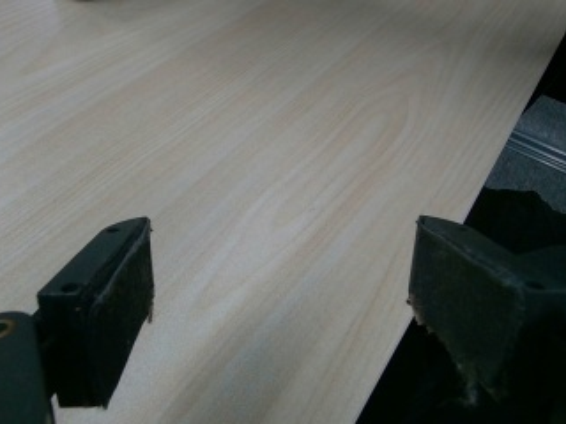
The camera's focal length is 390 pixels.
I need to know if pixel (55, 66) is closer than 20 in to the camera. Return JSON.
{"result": true}
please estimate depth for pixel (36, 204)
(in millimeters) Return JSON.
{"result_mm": 161}
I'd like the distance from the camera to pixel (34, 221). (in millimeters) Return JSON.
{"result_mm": 156}
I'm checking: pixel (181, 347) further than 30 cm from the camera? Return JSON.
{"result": false}
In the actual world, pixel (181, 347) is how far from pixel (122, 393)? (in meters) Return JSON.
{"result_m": 0.024}
